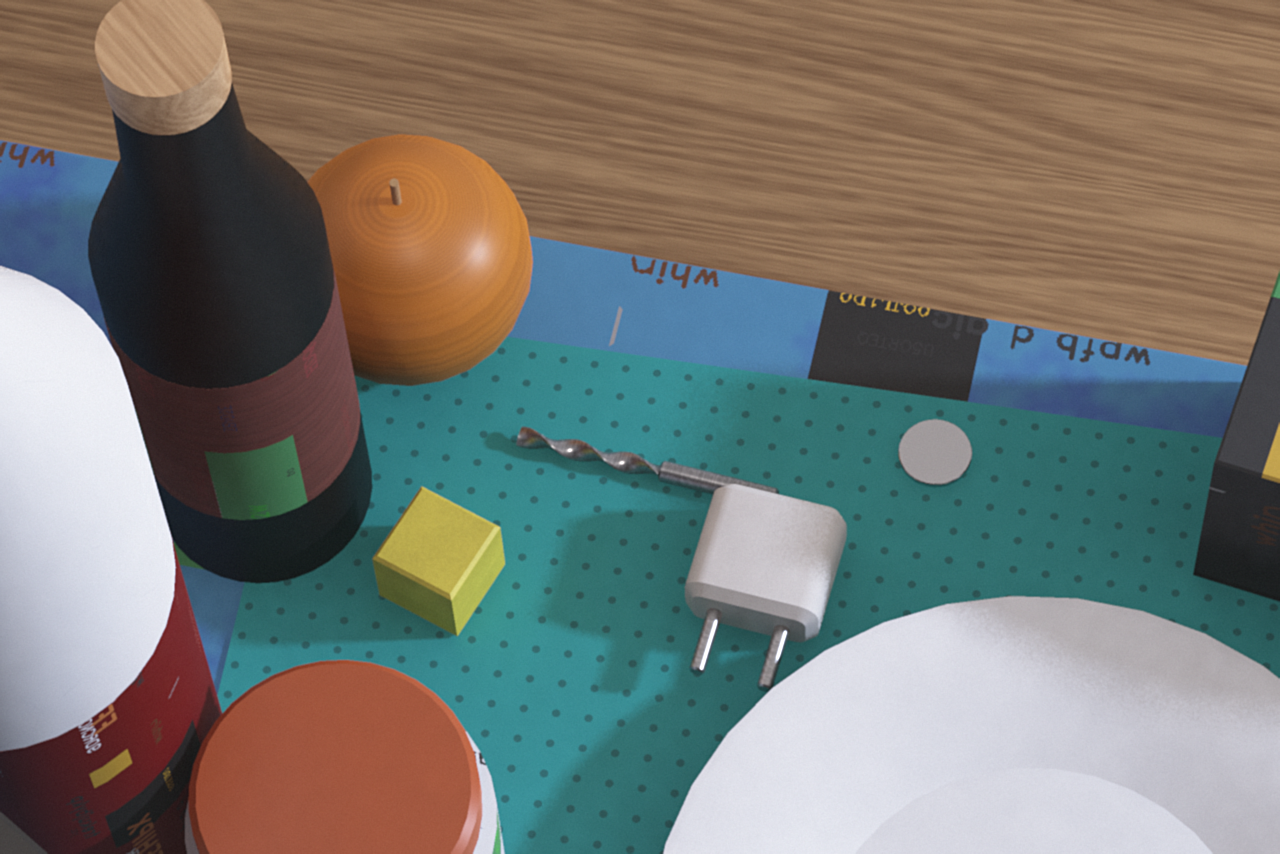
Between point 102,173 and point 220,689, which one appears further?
point 102,173

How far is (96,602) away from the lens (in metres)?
0.98

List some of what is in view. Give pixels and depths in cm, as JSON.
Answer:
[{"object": "cube", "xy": [439, 561], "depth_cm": 118.3}]

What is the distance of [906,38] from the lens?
93.10 inches

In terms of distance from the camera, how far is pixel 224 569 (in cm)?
120.5

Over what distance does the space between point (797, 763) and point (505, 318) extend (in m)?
0.15

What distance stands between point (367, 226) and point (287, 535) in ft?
0.28

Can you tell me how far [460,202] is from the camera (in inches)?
46.94

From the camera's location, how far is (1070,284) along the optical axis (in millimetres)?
2292

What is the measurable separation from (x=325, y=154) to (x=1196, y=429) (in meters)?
1.17

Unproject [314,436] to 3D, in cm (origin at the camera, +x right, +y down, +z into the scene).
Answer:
(-8.6, 0.2, 115.0)

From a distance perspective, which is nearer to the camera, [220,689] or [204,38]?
[204,38]

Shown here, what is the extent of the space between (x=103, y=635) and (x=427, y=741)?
112 millimetres

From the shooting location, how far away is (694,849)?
1.15 m

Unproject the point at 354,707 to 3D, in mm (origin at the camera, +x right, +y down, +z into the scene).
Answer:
(-71, 70, 1084)

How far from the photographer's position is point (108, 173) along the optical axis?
4.175ft

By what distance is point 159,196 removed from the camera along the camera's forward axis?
41.42 inches

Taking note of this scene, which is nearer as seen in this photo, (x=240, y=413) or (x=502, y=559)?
(x=240, y=413)
